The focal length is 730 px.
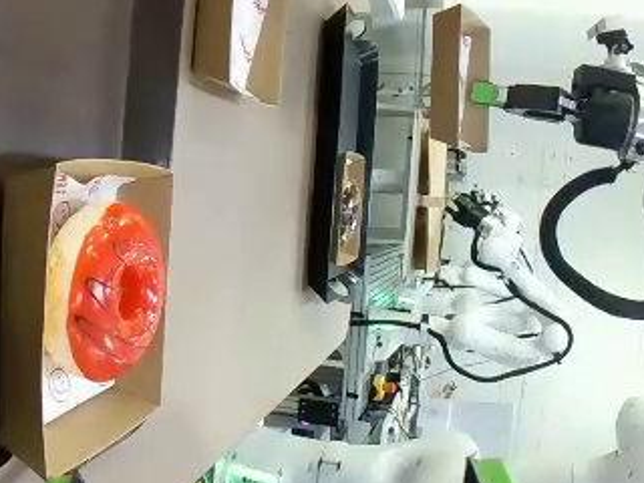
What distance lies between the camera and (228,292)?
628mm

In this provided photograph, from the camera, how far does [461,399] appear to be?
2864mm

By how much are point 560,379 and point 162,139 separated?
4.079 meters

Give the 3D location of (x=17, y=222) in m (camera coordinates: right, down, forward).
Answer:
(-0.131, -0.008, 0.295)

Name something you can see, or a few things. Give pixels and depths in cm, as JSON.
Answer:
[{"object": "red donut", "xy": [117, 286], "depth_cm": 34.4}]

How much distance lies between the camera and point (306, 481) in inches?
42.79

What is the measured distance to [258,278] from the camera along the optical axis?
712mm

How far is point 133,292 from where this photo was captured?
369mm

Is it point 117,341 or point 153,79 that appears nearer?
point 117,341

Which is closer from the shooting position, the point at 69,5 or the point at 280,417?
the point at 69,5

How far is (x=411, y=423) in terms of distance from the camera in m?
2.915

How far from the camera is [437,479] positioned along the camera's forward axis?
1.046 m

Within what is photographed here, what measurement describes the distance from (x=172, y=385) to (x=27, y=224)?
0.256 m

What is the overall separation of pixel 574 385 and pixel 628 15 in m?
2.292

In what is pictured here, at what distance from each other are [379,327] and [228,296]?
2.082m

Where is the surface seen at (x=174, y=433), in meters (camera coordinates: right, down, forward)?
(-0.112, 0.147, 0.535)

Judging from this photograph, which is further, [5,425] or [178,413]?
[178,413]

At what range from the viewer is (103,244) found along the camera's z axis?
0.337 meters
